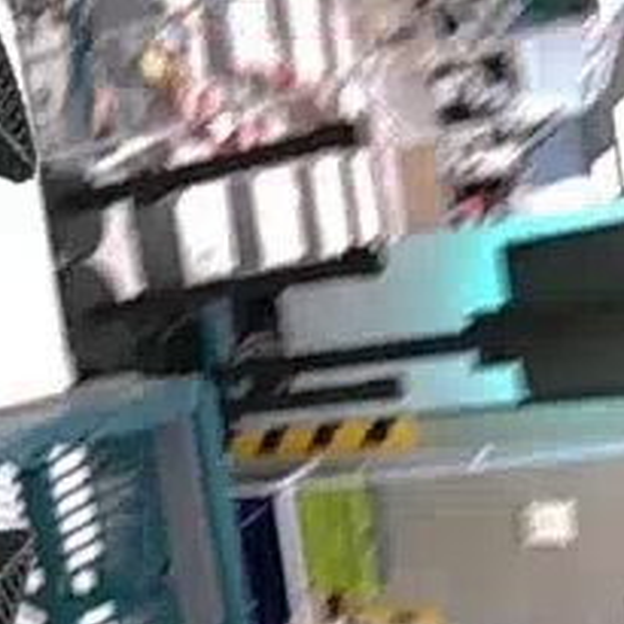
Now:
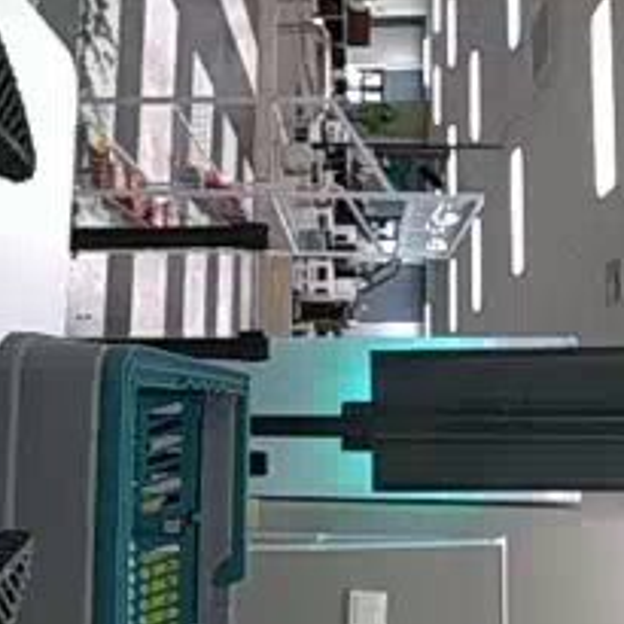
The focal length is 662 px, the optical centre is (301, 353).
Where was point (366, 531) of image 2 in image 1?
[534, 442]
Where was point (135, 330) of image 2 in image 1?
[269, 253]
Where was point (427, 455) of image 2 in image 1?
[584, 360]
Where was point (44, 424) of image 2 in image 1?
out of view
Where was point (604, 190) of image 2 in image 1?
out of view
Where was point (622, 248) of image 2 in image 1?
out of view
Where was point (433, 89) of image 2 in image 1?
out of view
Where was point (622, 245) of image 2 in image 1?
out of view
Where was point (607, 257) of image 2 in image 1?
out of view
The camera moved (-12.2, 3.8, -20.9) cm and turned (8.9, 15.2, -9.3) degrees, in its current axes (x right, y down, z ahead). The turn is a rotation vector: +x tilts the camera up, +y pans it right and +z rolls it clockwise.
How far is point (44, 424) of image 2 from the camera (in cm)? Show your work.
Match in image 1: out of view, so can't triangulate
Depth ≈ 29.4 cm
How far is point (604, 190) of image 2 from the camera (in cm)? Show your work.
Match in image 1: out of view, so can't triangulate
Depth ≈ 428.9 cm
